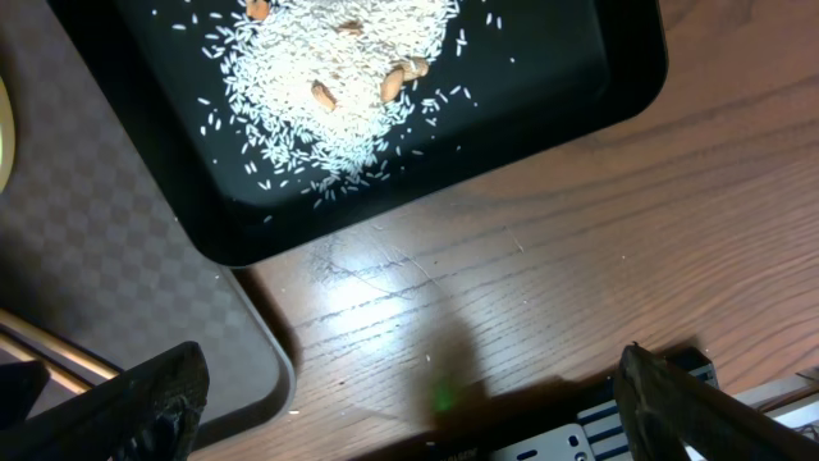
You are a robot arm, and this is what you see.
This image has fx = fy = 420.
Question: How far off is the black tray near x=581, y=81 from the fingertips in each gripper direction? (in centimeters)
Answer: 10.5 right, 4.9 up and 19.3 forward

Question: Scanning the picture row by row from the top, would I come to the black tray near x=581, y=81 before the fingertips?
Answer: yes

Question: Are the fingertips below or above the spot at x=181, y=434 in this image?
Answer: above

